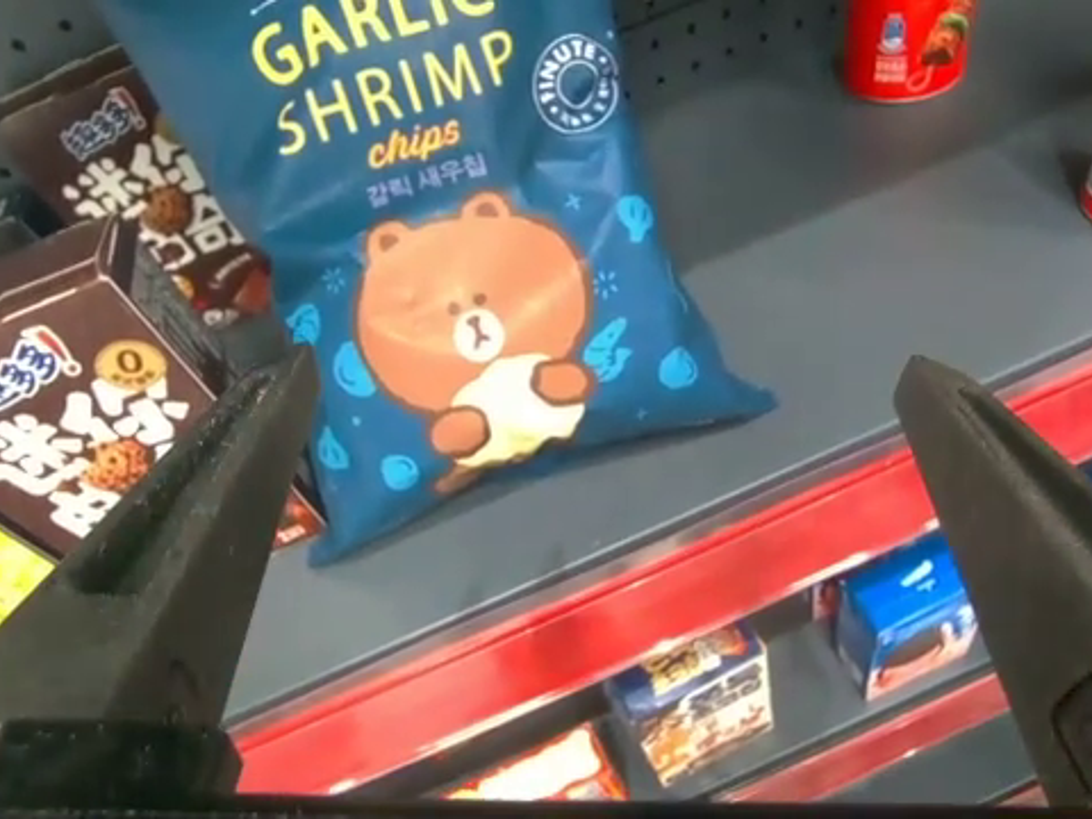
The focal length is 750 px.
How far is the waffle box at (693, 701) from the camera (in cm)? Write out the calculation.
Physical size ≈ 10.7 cm
Edge pixels: (635, 735), (766, 661)
Apparent size = sqrt((766 - 635)^2 + (735 - 661)^2) = 150 px
Depth = focal length * physical size / apparent size = 750 * 10.7 / 150 = 53.5 cm
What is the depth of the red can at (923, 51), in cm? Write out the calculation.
Physical size ≈ 6.2 cm
Edge pixels: (847, 51), (965, 51)
Apparent size = 965 - 847 = 118 px
Depth = focal length * physical size / apparent size = 750 * 6.2 / 118 = 39.4 cm
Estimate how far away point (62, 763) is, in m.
0.06
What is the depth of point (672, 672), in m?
0.52
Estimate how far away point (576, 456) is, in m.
0.33
